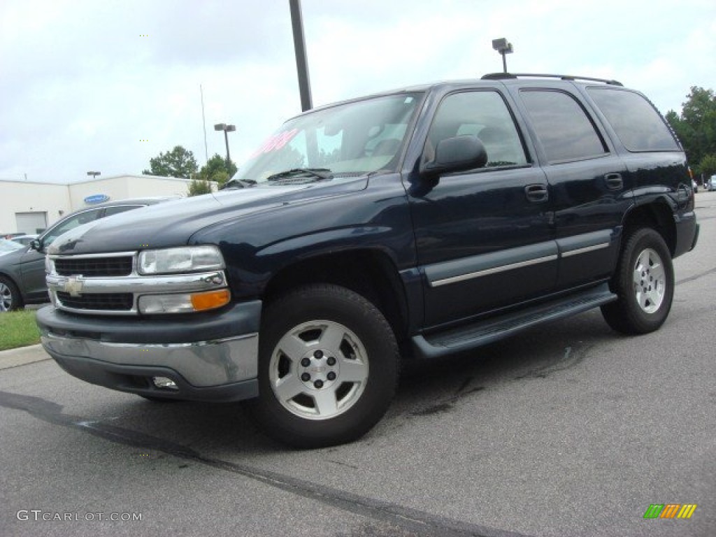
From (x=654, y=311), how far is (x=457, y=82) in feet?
8.45

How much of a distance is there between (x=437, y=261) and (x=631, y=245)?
215 cm

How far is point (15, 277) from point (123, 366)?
25.7ft

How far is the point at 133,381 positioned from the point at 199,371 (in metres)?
0.40

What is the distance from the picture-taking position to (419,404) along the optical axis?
418cm

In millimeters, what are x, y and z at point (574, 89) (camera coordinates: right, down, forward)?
(1662, -1378, 5340)

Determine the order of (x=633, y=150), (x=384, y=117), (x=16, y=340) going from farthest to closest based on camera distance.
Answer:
(x=16, y=340) → (x=633, y=150) → (x=384, y=117)

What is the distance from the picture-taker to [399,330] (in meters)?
3.88

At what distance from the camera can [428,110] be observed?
4.17m

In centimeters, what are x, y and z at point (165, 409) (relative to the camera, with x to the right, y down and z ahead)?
(-123, 90, 443)

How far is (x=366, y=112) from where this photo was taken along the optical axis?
4441 millimetres

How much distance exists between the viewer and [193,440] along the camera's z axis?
3.79 meters

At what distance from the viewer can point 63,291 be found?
3619 millimetres

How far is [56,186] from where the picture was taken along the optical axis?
168 feet

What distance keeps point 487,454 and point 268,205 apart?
5.27 ft

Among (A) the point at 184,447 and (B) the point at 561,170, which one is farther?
(B) the point at 561,170

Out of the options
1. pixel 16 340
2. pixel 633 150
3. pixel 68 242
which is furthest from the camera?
pixel 16 340

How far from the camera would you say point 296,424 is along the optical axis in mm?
3396

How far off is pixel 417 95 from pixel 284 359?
188 centimetres

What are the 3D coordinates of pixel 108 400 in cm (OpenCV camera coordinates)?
(-170, 90, 473)

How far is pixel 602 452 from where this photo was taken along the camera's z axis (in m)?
3.24

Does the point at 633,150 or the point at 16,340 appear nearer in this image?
the point at 633,150

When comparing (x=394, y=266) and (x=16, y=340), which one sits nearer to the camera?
(x=394, y=266)
